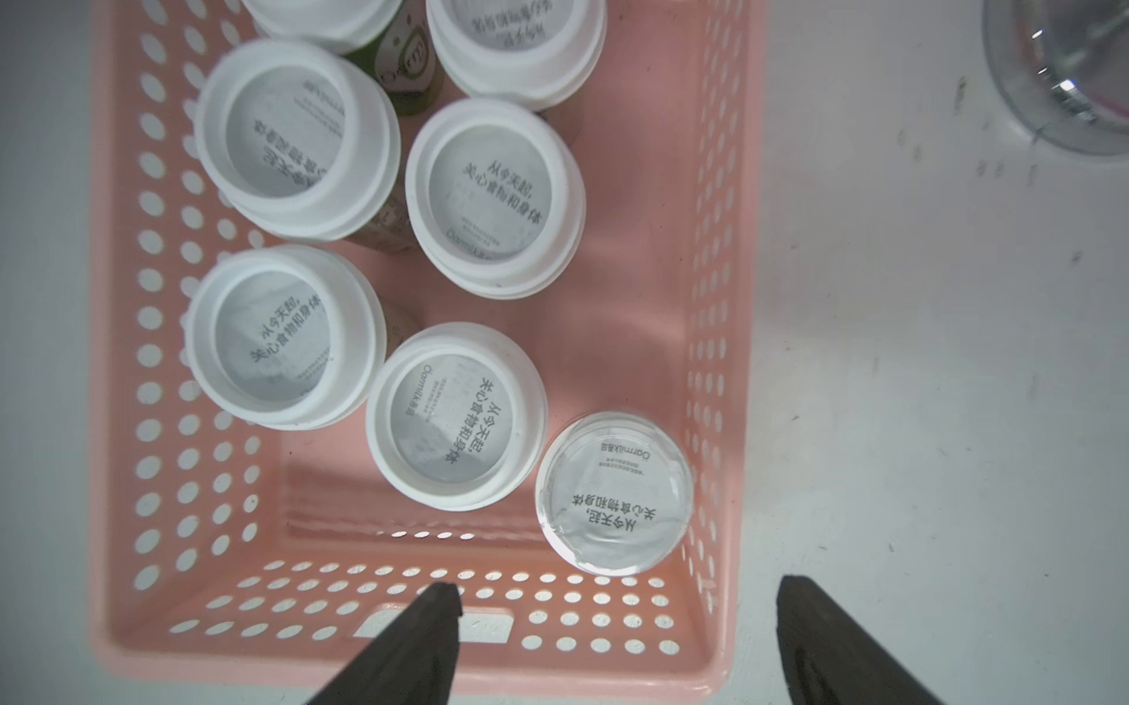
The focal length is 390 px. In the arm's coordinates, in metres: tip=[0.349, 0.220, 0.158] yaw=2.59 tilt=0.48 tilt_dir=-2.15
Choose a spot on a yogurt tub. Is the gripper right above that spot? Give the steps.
Yogurt tub: at (456, 422)
Going straight down, the gripper lands at: (599, 496)
Error right in the image ~ -0.059 m
Error up in the image ~ 0.032 m
Image right, in the arm's axes = (cos(yaw), sin(yaw)) = (cos(2.59), sin(2.59)) = (-0.852, 0.524)
Image up, in the arm's axes = (-sin(yaw), cos(yaw)) = (-0.524, -0.852)
Move = error right * image right + error up * image up = -0.059 * (-0.852, 0.524) + 0.032 * (-0.524, -0.852) = (0.033, -0.058) m
Goal = tip + move = (0.349, 0.220) + (0.033, -0.058) = (0.382, 0.162) m
Distance to move = sqrt(0.033**2 + (-0.058)**2) = 0.067 m
Lined up (within 0.02 m)? 0.067 >= 0.02, so no
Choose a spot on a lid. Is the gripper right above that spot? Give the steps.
Lid: at (613, 476)
Going straight down, the gripper lands at: (599, 496)
Error right in the image ~ 0.006 m
Error up in the image ~ 0.009 m
Image right, in the arm's axes = (cos(yaw), sin(yaw)) = (cos(2.59), sin(2.59)) = (-0.852, 0.524)
Image up, in the arm's axes = (-sin(yaw), cos(yaw)) = (-0.524, -0.852)
Move = error right * image right + error up * image up = 0.006 * (-0.852, 0.524) + 0.009 * (-0.524, -0.852) = (-0.010, -0.005) m
Goal = tip + move = (0.349, 0.220) + (-0.010, -0.005) = (0.339, 0.215) m
Distance to move = sqrt((-0.010)**2 + (-0.005)**2) = 0.011 m
Lined up (within 0.02 m)? 0.011 < 0.02, so yes
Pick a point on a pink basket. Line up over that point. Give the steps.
Pink basket: at (260, 547)
Going straight down, the gripper lands at: (599, 496)
Error right in the image ~ -0.191 m
Error up in the image ~ -0.043 m
Image right, in the arm's axes = (cos(yaw), sin(yaw)) = (cos(2.59), sin(2.59)) = (-0.852, 0.524)
Image up, in the arm's axes = (-sin(yaw), cos(yaw)) = (-0.524, -0.852)
Move = error right * image right + error up * image up = -0.191 * (-0.852, 0.524) + (-0.043) * (-0.524, -0.852) = (0.185, -0.063) m
Goal = tip + move = (0.349, 0.220) + (0.185, -0.063) = (0.534, 0.157) m
Distance to move = sqrt(0.185**2 + (-0.063)**2) = 0.195 m
Lined up to begin with (within 0.02 m)? 0.195 >= 0.02, so no
